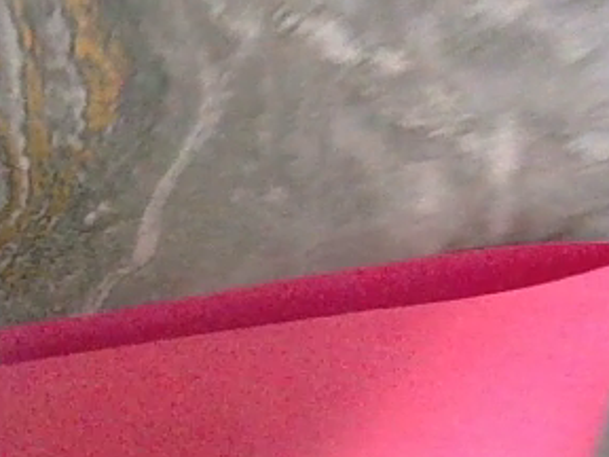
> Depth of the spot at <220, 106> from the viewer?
Roughly 0.083 metres.
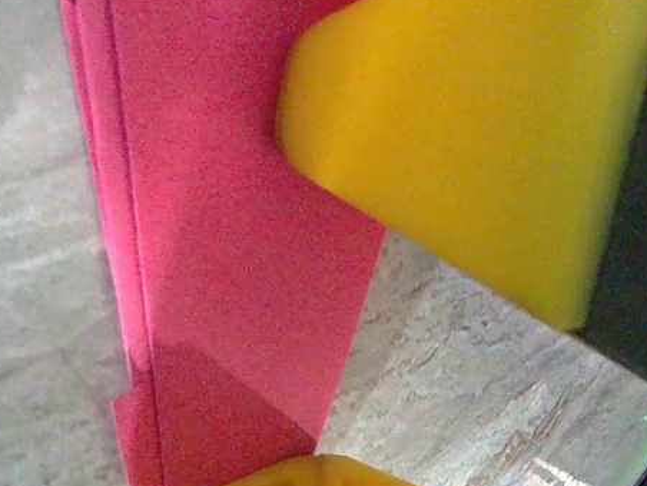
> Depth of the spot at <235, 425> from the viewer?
Roughly 0.075 metres.
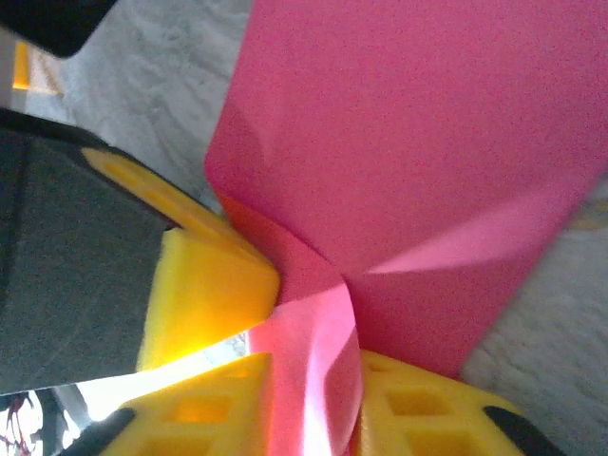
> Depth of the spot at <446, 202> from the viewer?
Roughly 0.078 metres.
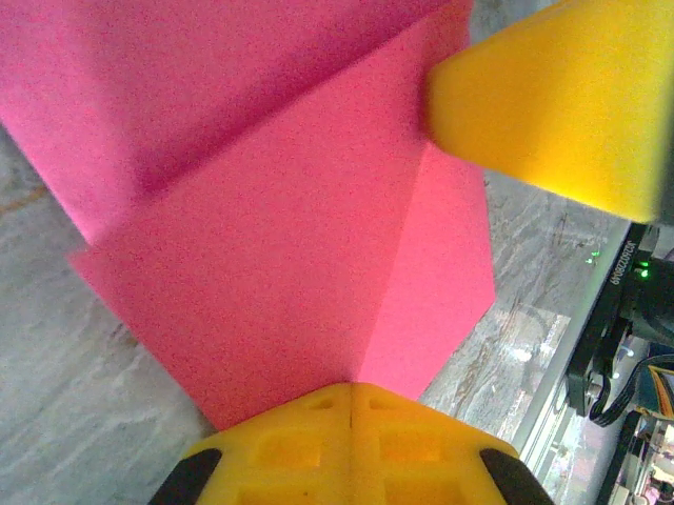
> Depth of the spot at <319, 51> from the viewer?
Roughly 0.067 metres.
